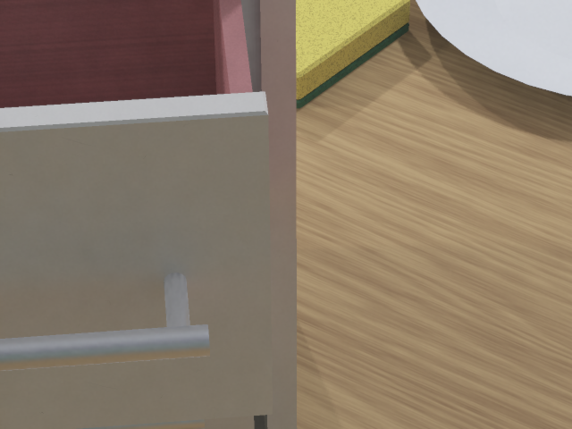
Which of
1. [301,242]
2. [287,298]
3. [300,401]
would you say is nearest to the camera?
[287,298]

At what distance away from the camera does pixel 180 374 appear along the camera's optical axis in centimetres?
75.5

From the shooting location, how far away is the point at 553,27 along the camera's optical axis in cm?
123.9

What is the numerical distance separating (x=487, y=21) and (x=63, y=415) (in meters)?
0.550

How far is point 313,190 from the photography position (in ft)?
3.736

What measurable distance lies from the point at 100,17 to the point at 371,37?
0.401 metres

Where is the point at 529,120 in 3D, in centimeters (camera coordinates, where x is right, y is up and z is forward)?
(14.1, 5.4, 118.2)

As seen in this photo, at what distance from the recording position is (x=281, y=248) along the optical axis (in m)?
0.889

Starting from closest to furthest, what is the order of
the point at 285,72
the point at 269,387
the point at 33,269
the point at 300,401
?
the point at 33,269, the point at 269,387, the point at 285,72, the point at 300,401

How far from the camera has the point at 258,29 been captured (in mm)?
820

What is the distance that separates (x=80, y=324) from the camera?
0.732m

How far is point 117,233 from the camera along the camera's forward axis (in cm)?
70.4

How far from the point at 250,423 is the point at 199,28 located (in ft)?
0.671

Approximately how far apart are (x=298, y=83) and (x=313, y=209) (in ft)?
0.289

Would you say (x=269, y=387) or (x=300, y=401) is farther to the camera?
(x=300, y=401)

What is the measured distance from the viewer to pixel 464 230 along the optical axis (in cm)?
111.5

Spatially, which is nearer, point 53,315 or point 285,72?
point 53,315

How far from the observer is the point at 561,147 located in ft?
3.819

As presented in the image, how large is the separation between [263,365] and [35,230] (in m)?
0.108

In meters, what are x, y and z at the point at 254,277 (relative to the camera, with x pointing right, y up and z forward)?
(-0.011, -0.022, 0.724)

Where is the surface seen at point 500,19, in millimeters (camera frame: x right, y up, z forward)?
(131, 119, 1244)

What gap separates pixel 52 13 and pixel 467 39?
1.411 feet
